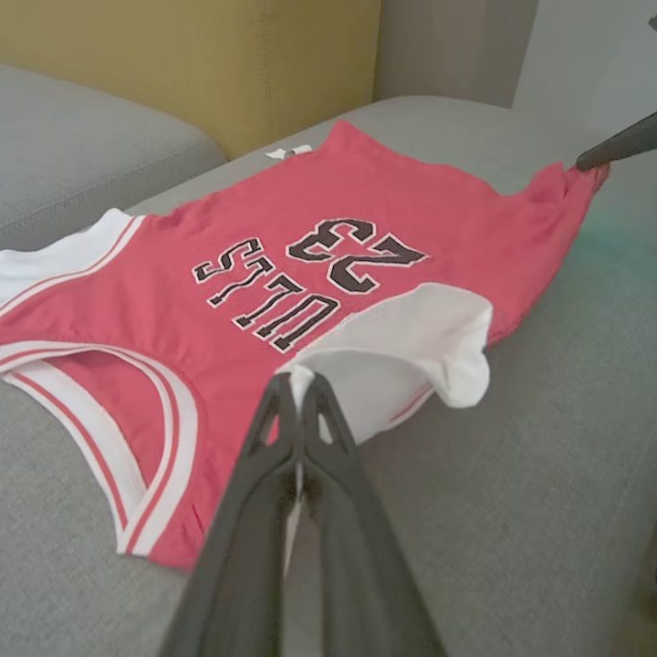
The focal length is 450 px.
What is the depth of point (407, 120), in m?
0.585
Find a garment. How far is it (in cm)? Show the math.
Location: (335, 270)
Edge pixels: (60, 421), (578, 227)
Span in pixels = √((578 - 60)² + (421 - 227)²) = 553 px
Real span ≈ 37.0 cm
Distance = focal length × real span / span in pixels = 450 × 37.0 / 553 = 30.1 cm
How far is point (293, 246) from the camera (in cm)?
36.0
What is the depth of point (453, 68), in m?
0.749
